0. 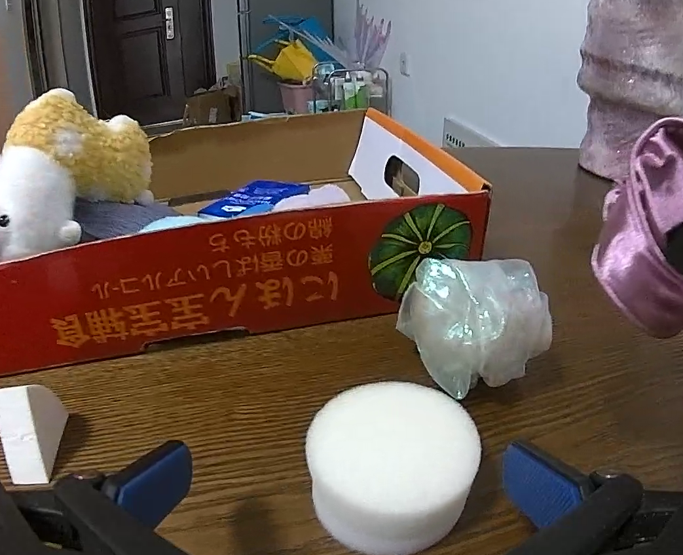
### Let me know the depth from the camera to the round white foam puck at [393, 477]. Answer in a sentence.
The round white foam puck at [393, 477] sits 142mm from the camera.

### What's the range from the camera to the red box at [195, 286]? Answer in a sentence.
The red box at [195, 286] is at a depth of 233mm.

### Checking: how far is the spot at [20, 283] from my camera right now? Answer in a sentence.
Looking through the camera, the spot at [20, 283] is about 204mm away.

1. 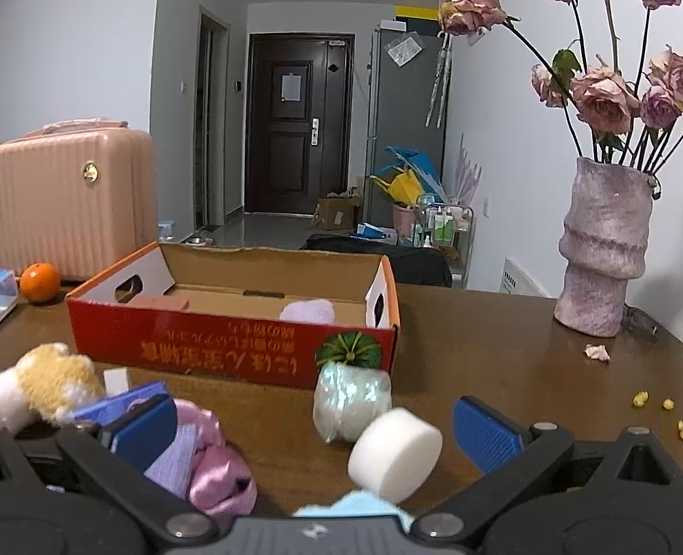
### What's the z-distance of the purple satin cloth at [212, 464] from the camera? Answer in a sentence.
The image puts the purple satin cloth at [212, 464] at a depth of 215mm.

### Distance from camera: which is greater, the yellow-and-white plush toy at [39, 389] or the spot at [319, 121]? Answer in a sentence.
Comparing the yellow-and-white plush toy at [39, 389] with the spot at [319, 121], the object at greater depth is the spot at [319, 121].

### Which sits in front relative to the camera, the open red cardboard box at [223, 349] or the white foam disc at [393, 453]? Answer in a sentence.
In this photo, of the open red cardboard box at [223, 349] and the white foam disc at [393, 453], the one closer to the camera is the white foam disc.

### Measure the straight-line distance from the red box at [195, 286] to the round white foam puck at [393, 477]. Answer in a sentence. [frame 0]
distance from the red box at [195, 286] to the round white foam puck at [393, 477] is roughly 138mm

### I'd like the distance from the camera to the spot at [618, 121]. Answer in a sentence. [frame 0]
The depth at the spot at [618, 121] is 467mm.

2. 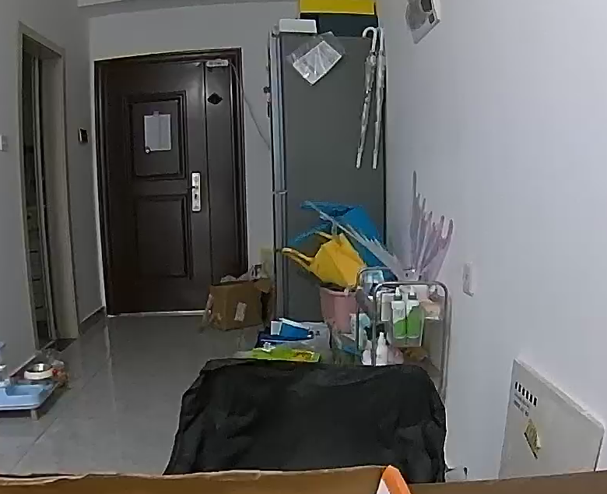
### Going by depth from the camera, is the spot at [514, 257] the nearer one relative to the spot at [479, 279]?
Yep

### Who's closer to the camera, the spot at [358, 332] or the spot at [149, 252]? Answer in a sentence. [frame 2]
In the depth comparison of the spot at [358, 332] and the spot at [149, 252], the closer one is the spot at [358, 332].

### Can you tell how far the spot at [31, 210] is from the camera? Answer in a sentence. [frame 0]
The spot at [31, 210] has a depth from the camera of 222mm.

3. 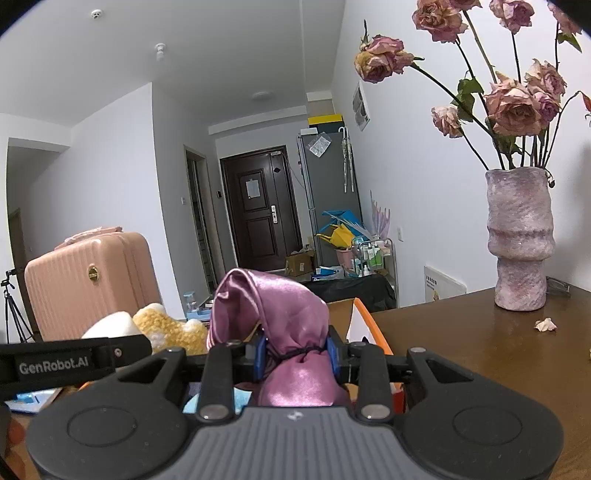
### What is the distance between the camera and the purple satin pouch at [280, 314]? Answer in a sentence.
The estimated depth of the purple satin pouch at [280, 314] from the camera is 121mm.

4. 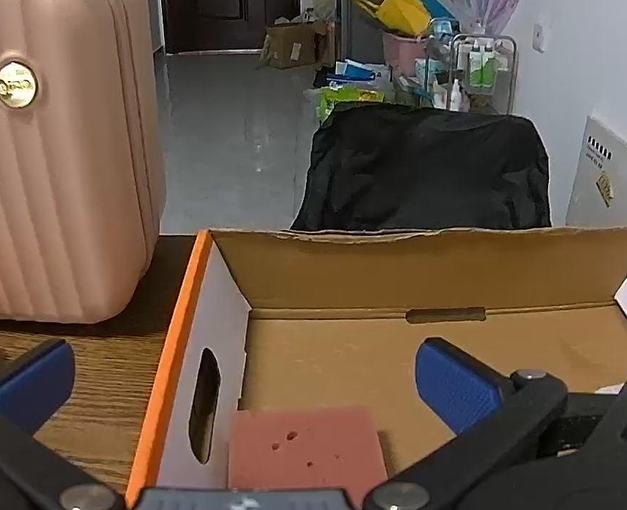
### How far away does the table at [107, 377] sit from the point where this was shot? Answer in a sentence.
The table at [107, 377] has a depth from the camera of 308mm.

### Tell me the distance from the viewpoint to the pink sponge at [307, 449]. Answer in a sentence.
The pink sponge at [307, 449] appears at a camera distance of 235mm.

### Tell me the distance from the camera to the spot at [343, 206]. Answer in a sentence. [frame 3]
The camera is separated from the spot at [343, 206] by 2874mm.

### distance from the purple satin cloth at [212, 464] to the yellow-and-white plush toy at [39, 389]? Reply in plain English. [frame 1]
Straight-line distance, the purple satin cloth at [212, 464] to the yellow-and-white plush toy at [39, 389]: 161mm.

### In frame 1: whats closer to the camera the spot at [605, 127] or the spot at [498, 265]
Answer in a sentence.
For the spot at [605, 127] versus the spot at [498, 265], closer to the camera is the spot at [605, 127].

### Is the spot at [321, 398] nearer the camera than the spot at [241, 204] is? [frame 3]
Yep

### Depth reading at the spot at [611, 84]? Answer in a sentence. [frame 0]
Along the camera's viewing axis, the spot at [611, 84] is 443mm out.

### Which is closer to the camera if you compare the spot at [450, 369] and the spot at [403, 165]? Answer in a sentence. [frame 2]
In the depth comparison of the spot at [450, 369] and the spot at [403, 165], the closer one is the spot at [450, 369].

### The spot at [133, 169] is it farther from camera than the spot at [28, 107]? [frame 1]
Nope

